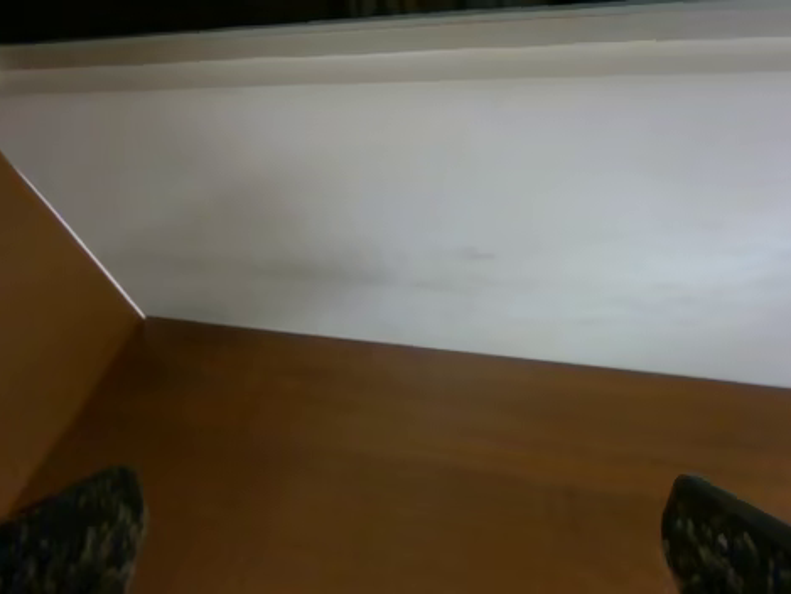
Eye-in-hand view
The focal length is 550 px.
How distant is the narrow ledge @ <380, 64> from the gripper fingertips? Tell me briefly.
The distance separating the narrow ledge @ <380, 64> from the fingertips is 40 centimetres.
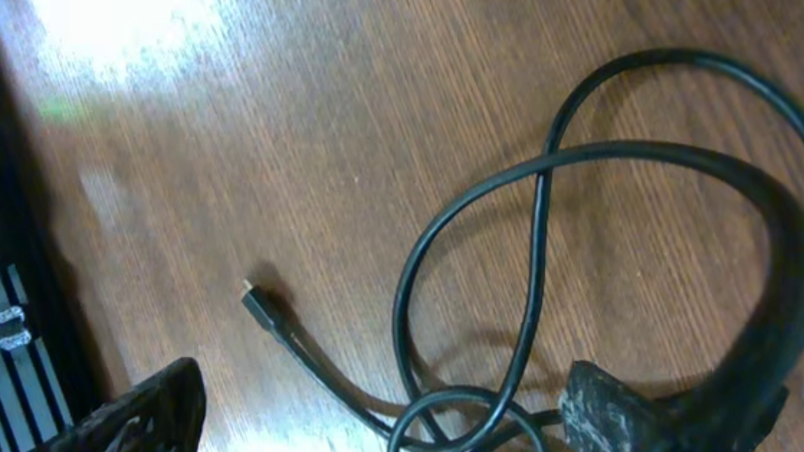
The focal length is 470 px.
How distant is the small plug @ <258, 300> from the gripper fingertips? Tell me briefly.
The distance separating the small plug @ <258, 300> from the fingertips is 14 centimetres.
